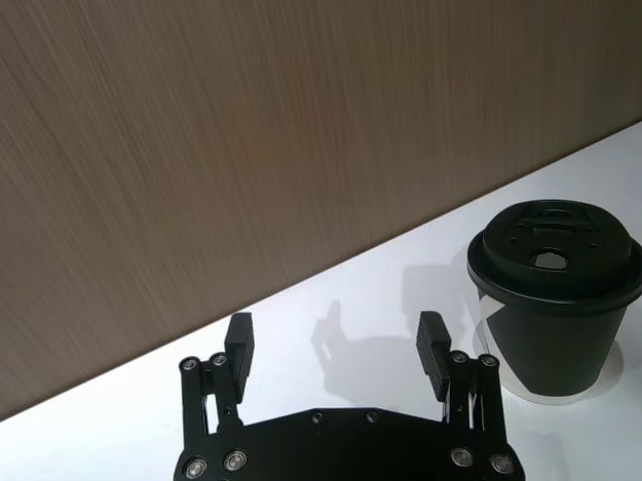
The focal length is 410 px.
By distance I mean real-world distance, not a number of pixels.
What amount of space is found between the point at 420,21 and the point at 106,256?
1.133ft

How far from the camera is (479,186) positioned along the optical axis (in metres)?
0.499

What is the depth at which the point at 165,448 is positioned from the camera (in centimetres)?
27.8

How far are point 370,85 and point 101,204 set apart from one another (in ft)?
0.827

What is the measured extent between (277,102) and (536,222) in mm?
221

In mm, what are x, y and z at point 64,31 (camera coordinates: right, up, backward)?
(-165, 135, -258)

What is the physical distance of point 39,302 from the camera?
1.027ft

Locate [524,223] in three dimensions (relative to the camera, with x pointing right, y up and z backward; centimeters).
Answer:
(11.5, 1.0, -22.8)

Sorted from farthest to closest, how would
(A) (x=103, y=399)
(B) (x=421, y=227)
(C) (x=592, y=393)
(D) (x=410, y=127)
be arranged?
(B) (x=421, y=227) > (D) (x=410, y=127) > (A) (x=103, y=399) > (C) (x=592, y=393)

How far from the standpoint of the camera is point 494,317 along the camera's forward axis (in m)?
0.229

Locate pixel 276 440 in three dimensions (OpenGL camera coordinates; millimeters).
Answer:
(-12, -57, -113)

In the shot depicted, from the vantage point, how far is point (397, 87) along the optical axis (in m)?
0.388

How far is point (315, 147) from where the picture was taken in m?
0.373

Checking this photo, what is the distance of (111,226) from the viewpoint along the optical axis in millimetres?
316

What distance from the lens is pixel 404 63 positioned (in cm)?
38.0

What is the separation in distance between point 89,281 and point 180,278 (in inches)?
2.79

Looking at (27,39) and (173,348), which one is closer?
(27,39)

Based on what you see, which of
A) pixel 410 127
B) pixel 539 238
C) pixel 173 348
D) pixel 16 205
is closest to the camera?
pixel 539 238

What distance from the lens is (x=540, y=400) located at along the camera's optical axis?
0.246 meters

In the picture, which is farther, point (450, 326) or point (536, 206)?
point (450, 326)

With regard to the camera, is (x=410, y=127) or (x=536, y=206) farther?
(x=410, y=127)

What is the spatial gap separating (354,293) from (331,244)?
0.067 meters
